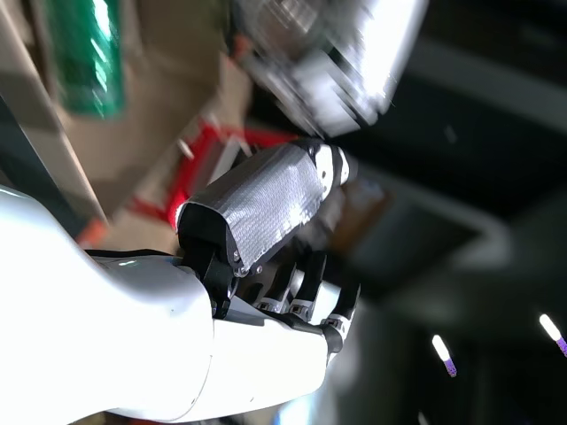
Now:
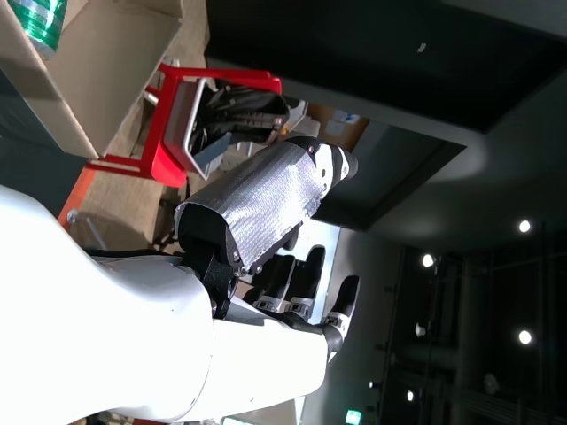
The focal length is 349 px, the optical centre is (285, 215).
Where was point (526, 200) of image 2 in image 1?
[551, 299]
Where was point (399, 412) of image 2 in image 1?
out of view
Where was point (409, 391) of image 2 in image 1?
out of view
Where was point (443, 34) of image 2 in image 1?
[472, 124]
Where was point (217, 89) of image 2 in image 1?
[247, 150]
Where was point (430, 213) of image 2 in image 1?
[446, 298]
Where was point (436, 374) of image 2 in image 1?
out of view
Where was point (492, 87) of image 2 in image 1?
[518, 180]
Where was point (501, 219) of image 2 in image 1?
[523, 315]
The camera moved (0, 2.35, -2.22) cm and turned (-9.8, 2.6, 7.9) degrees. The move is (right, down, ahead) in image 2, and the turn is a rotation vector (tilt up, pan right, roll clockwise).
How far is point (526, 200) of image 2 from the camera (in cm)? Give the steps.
In image 1: (551, 299)
Lens distortion: small
Corrected for the turn = (551, 299) rotated by (9.8, -2.6, -7.9) degrees = (527, 202)
Shift in y = 202 - 200 = 2 px, too small to triangulate
Estimated depth ≈ 353.8 cm
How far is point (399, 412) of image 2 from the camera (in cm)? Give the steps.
In image 1: out of view, so can't triangulate
Estimated depth ≈ 516.4 cm
